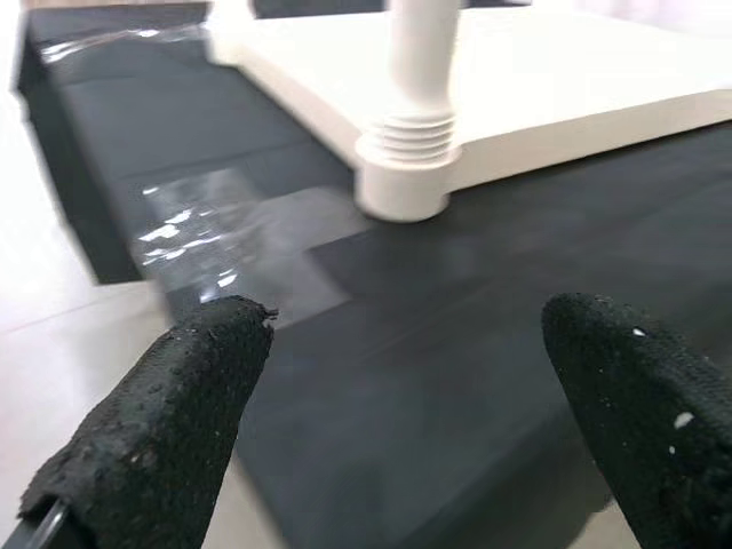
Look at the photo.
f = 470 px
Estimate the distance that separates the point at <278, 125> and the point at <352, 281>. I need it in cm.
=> 20.3
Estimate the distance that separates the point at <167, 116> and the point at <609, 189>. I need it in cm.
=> 34.0
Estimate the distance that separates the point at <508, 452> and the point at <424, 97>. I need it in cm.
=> 17.3
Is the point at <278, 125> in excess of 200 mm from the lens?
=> Yes
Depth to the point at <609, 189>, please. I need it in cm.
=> 31.8
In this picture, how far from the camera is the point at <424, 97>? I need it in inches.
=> 9.4
